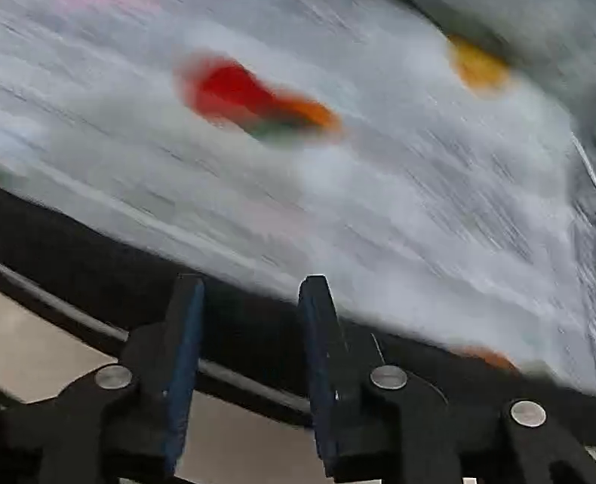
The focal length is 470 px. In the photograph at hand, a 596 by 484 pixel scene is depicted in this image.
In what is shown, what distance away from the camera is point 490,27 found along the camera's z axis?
263mm

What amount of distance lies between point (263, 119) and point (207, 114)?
0.027 meters

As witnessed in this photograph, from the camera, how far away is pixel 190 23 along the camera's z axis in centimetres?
23.5

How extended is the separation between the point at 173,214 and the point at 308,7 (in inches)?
6.82

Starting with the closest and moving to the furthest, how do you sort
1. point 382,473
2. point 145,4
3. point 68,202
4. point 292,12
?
point 382,473, point 68,202, point 145,4, point 292,12

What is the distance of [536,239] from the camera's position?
231mm

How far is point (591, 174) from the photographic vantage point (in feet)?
0.880

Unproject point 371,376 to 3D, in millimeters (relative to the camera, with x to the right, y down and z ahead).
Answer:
(14, 25, 84)

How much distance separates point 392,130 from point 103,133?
0.482 ft

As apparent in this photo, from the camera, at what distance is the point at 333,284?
0.578ft

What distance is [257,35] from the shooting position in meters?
0.245

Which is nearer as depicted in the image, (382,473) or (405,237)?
(382,473)

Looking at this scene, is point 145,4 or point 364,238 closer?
point 364,238

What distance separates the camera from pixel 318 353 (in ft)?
0.297

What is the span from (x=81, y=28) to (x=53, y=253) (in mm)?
149

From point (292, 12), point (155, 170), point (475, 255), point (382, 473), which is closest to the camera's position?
point (382, 473)

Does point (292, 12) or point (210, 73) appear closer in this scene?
point (210, 73)

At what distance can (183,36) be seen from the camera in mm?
229

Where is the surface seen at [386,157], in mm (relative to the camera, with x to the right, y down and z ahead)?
(45, -41, 228)

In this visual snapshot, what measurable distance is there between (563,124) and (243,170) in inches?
8.88

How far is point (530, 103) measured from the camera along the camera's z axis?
273mm

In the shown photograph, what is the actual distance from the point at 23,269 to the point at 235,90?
13.8cm

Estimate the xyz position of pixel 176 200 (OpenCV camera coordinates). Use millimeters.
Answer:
(-47, -16, 177)
